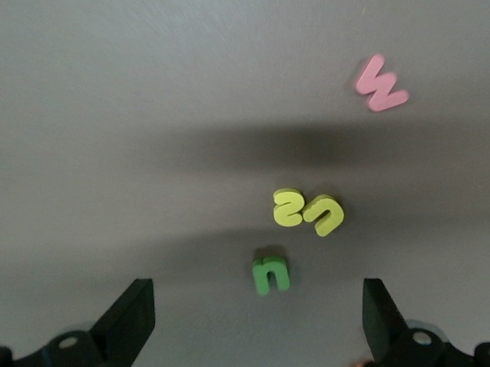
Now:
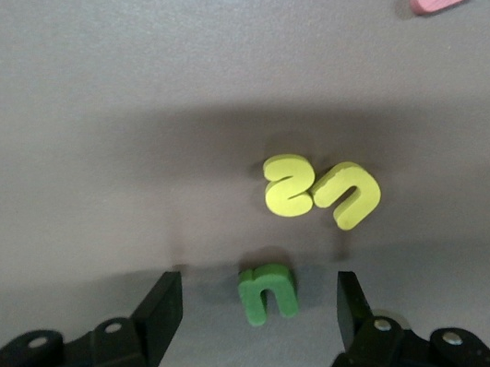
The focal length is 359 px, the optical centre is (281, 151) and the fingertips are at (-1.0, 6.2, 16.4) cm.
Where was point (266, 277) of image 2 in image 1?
[270, 263]
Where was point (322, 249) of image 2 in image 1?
[306, 247]
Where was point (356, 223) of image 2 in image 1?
[328, 232]
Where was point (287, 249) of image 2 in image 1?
[285, 245]
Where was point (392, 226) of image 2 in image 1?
[351, 235]
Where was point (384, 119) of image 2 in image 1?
[348, 168]
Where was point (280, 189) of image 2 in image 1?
[282, 209]
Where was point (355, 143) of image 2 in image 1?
[330, 183]
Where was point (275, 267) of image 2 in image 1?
[276, 257]
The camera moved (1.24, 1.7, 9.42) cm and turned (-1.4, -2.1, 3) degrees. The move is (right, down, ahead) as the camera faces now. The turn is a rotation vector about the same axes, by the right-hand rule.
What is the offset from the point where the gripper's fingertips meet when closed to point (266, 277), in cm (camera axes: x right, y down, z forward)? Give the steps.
Same point in image 1: (270, 263)
Lens distortion: small
Corrected for the turn = (270, 263) rotated by (1.4, 2.1, -3) degrees = (289, 254)
Parallax in x = 289 - 266 = 23 px
Pixels from centre = 289 - 281 = 8 px
Depth = (focal length * move right - pixels from centre * move ahead) / parallax = (359 * 1.24 - 8 * 9.42) / 23 = (445.16 - 75.36) / 23 = 369.8 / 23 = 16.1 cm
Right of the camera = (x - centre x) * depth / focal length = (266 - 281) * 16.1 / 359 = -0.7 cm
Down from the camera = (y - centre y) * depth / focal length = (277 - 151) * 16.1 / 359 = 5.7 cm
Offset = (right, down, depth) - fingertips = (-0.7, 5.7, 16.1) - (-1.0, 6.2, 16.4) = (0.3, -0.5, -0.3) cm
Is that point where the fingertips would close? yes
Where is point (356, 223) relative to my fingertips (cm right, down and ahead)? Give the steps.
Same point in image 1: (328, 232)
Lens distortion: small, but the point shifts too little to triangulate reliably
Depth by eye ~ 15.7 cm
Right of the camera = (x - centre x) * depth / focal length = (356 - 281) * 15.7 / 359 = 3.3 cm
Down from the camera = (y - centre y) * depth / focal length = (223 - 151) * 15.7 / 359 = 3.1 cm
Offset = (right, down, depth) - fingertips = (3.3, 3.1, 15.7) - (-1.0, 6.2, 16.4) = (4.3, -3.1, -0.7) cm
Is that point where the fingertips would close? no
